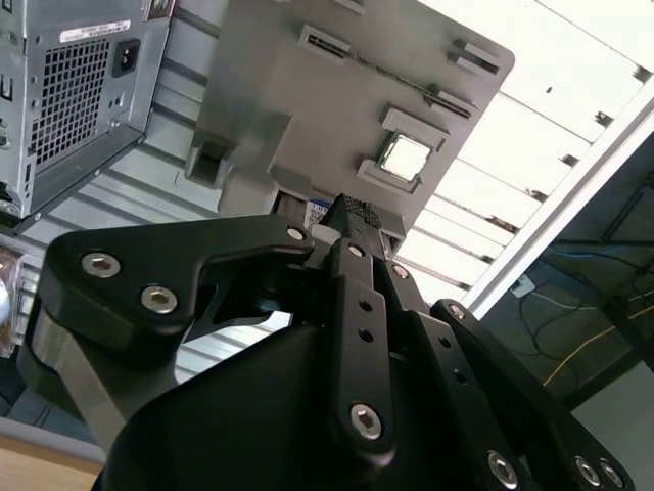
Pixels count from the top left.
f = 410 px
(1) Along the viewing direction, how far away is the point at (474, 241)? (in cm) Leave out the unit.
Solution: 40.9
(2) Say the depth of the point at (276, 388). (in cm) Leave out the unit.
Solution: 7.3
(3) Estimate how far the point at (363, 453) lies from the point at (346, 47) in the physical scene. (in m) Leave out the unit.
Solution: 0.290
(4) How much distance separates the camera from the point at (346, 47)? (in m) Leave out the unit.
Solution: 0.293
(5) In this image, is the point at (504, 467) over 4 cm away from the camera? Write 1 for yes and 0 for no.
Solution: 1
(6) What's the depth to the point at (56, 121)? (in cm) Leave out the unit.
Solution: 23.9
